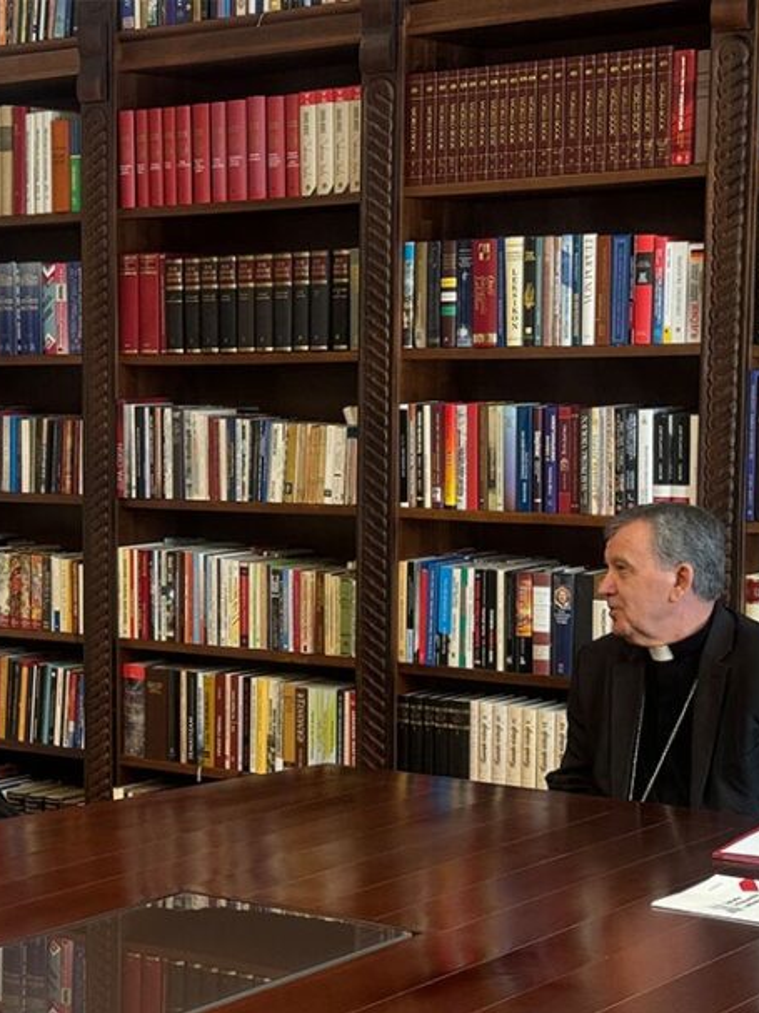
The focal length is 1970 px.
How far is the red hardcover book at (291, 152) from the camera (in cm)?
485.5
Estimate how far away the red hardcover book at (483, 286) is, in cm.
457.0
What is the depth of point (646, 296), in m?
4.359
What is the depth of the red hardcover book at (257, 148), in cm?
491.8
